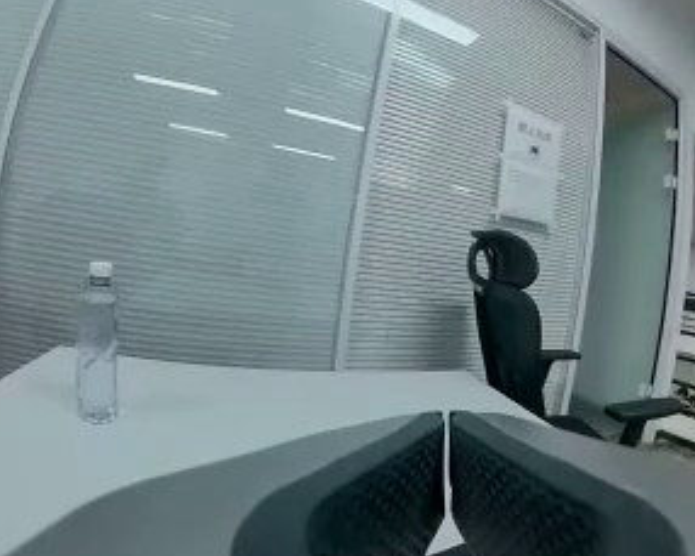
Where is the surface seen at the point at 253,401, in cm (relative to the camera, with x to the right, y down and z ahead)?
(-17.8, 23.0, 68.8)

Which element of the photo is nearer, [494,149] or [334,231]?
[334,231]

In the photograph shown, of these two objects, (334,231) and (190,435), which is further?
(334,231)

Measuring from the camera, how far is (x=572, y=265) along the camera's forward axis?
140.7cm

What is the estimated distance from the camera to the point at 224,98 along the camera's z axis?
1004 mm

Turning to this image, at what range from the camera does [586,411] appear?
187.0 centimetres

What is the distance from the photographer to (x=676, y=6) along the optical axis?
1447 mm

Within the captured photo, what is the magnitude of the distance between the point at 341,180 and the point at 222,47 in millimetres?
546

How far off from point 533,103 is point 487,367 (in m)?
1.085

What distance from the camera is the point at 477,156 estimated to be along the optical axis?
122.8 centimetres

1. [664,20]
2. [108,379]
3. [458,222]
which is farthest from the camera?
[664,20]

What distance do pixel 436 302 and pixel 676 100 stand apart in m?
2.152

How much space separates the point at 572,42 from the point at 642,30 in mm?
727

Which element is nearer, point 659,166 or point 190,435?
point 190,435

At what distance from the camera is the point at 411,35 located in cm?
110.8

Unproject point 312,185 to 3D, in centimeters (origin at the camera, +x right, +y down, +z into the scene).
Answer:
(-11.1, -27.6, 109.7)

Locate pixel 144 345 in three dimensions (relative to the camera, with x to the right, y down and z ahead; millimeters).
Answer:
(-583, 198, 1035)

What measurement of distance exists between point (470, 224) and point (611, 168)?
126.9 centimetres

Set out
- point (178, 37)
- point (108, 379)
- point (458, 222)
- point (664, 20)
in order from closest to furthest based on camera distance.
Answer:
point (108, 379) → point (178, 37) → point (458, 222) → point (664, 20)

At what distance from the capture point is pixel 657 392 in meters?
1.723

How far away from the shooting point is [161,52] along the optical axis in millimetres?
941

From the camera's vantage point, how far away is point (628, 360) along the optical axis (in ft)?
5.956

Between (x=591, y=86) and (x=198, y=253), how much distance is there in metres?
1.807
